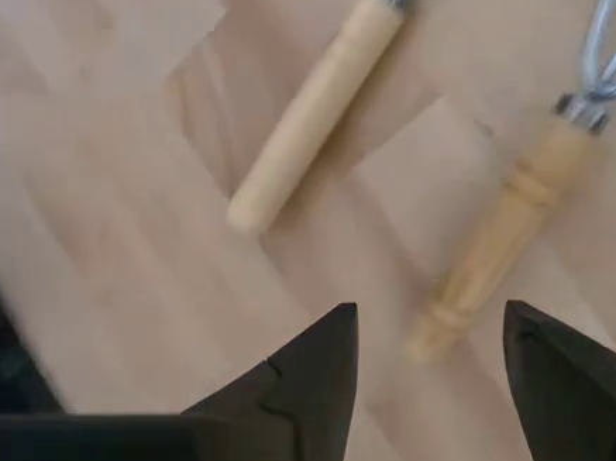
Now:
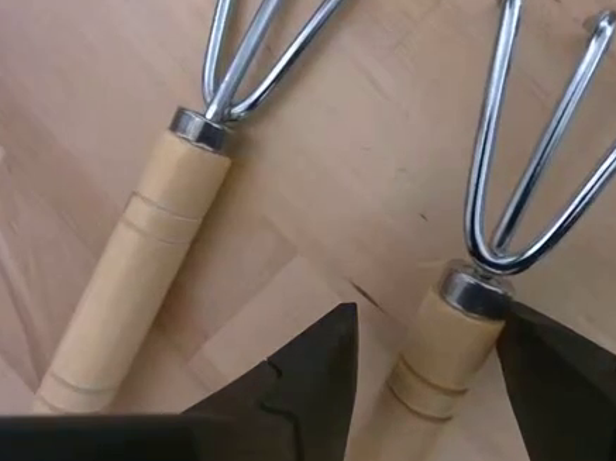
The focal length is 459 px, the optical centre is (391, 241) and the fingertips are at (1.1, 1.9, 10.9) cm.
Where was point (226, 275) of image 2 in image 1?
[384, 110]
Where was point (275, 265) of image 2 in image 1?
[423, 104]
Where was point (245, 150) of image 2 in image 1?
[415, 14]
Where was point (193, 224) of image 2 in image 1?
[372, 61]
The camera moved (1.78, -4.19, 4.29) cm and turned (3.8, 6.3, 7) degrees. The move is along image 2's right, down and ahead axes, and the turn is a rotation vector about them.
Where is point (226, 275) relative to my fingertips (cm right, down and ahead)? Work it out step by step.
In image 1: (384, 110)
Lens distortion: small
With the camera's turn undone = (384, 110) rotated by (-3.8, -6.3, -7) degrees = (320, 146)
Parallax in y = 146 - 275 = -129 px
Pixels from centre = 146 - 241 = -95 px
Depth = (focal length * move down - pixels from centre * move ahead) / parallax = (459 * (-4.19) - (-95) * 4.29) / (-129) = (-1923.21 - (-407.55)) / (-129) = -1515.66 / (-129) = 11.7 cm
Right of the camera = (x - centre x) * depth / focal length = (226 - 391) * 11.7 / 459 = -4.2 cm
Down from the camera = (y - centre y) * depth / focal length = (275 - 241) * 11.7 / 459 = 0.9 cm
From the fingertips = (right, down, depth) - fingertips = (-4.2, 0.9, 11.7) - (1.1, 1.9, 10.9) = (-5.3, -1.0, 0.8) cm
Would the fingertips close on that exact spot? no
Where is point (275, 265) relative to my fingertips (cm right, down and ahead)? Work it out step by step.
In image 1: (423, 104)
Lens distortion: small
With the camera's turn undone = (423, 104) rotated by (-3.8, -6.3, -7) degrees = (358, 137)
Parallax in y = 137 - 265 = -128 px
Pixels from centre = 137 - 241 = -104 px
Depth = (focal length * move down - pixels from centre * move ahead) / parallax = (459 * (-4.19) - (-104) * 4.29) / (-128) = (-1923.21 - (-446.16)) / (-128) = -1477.05 / (-128) = 11.5 cm
Right of the camera = (x - centre x) * depth / focal length = (275 - 391) * 11.5 / 459 = -2.9 cm
Down from the camera = (y - centre y) * depth / focal length = (265 - 241) * 11.5 / 459 = 0.6 cm
From the fingertips = (right, down, depth) - fingertips = (-2.9, 0.6, 11.5) - (1.1, 1.9, 10.9) = (-4.0, -1.3, 0.6) cm
Would the fingertips close on that exact spot? maybe
